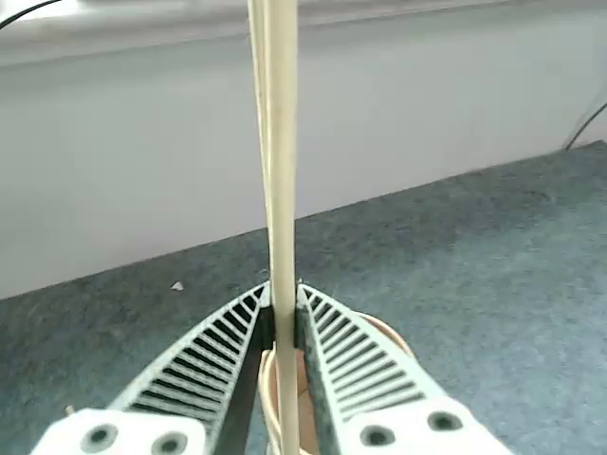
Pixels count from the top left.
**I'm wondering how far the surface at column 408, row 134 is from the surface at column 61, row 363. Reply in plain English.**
Straight-line distance, the surface at column 61, row 363 to the surface at column 408, row 134: 16.6 inches.

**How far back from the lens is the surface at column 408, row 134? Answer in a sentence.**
The scene depth at the surface at column 408, row 134 is 19.3 inches.

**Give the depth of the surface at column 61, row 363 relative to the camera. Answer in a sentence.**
In this image, the depth of the surface at column 61, row 363 is roughly 15.3 inches.

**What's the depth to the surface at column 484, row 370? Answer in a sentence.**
The surface at column 484, row 370 lies at roughly 15.7 inches from the camera.

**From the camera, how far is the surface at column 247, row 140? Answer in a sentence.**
The scene depth at the surface at column 247, row 140 is 16.2 inches.

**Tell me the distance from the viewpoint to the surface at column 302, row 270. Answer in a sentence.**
From the viewpoint of this photo, the surface at column 302, row 270 is 18.5 inches away.

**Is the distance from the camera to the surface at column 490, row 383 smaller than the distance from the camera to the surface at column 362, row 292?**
yes

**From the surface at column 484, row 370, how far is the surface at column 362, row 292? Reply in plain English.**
Straight-line distance, the surface at column 484, row 370 to the surface at column 362, row 292: 5.3 inches.

